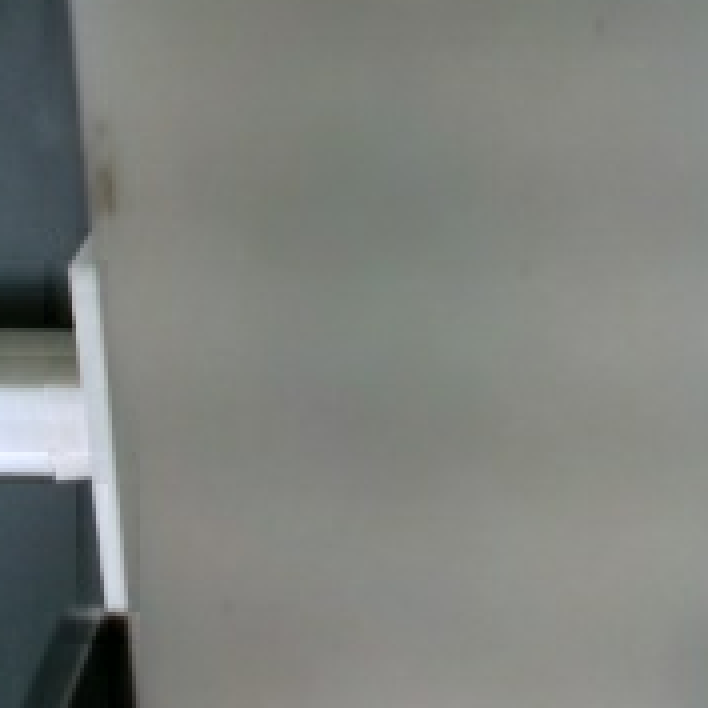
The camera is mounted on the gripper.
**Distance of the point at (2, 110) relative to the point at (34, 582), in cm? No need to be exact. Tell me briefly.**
As the crow flies, the point at (34, 582) to the point at (2, 110) is 12 centimeters.

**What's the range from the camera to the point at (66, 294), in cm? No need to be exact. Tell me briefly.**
From the lens, the point at (66, 294) is about 25 centimeters away.

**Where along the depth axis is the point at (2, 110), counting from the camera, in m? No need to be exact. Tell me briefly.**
In camera coordinates, the point at (2, 110) has a depth of 0.24 meters.

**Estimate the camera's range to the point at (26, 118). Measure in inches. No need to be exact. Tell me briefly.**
In camera coordinates, the point at (26, 118) has a depth of 9 inches.

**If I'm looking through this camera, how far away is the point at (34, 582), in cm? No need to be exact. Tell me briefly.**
The point at (34, 582) sits 28 centimeters from the camera.

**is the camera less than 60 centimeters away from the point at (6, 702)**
yes

